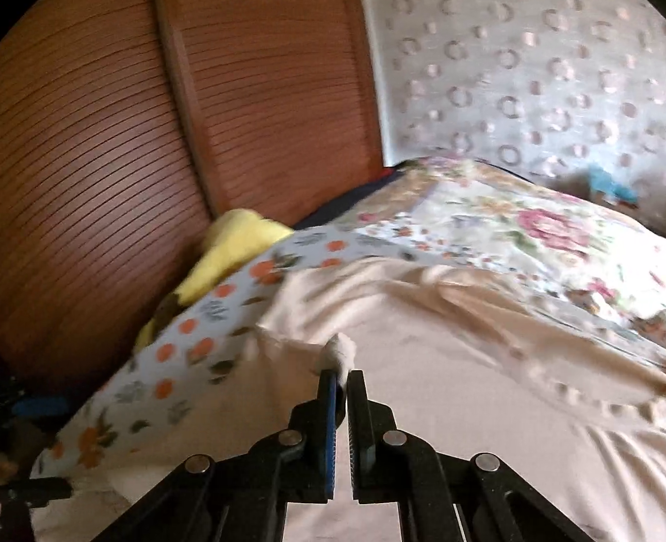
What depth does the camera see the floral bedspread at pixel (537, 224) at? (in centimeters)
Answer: 77.9 cm
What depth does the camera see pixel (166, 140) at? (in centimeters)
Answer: 58.0 cm
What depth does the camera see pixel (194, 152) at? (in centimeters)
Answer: 63.3 cm
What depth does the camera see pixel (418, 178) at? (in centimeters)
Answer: 104.9 cm
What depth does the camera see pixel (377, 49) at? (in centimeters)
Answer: 163.8 cm
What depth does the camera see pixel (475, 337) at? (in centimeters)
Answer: 20.2 cm
